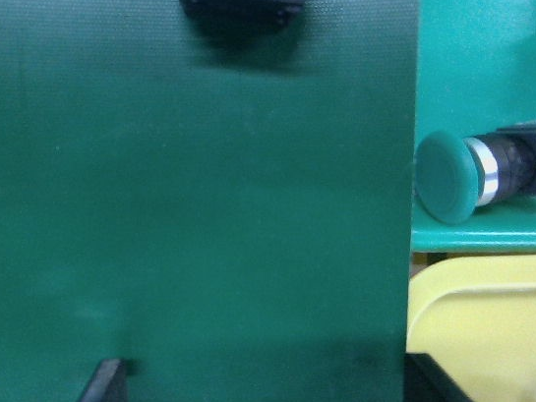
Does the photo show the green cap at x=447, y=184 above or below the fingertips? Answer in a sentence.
The green cap at x=447, y=184 appears above the fingertips in the photo.

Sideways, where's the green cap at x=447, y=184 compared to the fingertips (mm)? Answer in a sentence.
I'd say 76 millimetres right.

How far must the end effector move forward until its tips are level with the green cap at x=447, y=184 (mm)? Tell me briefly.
About 30 millimetres along the axis.

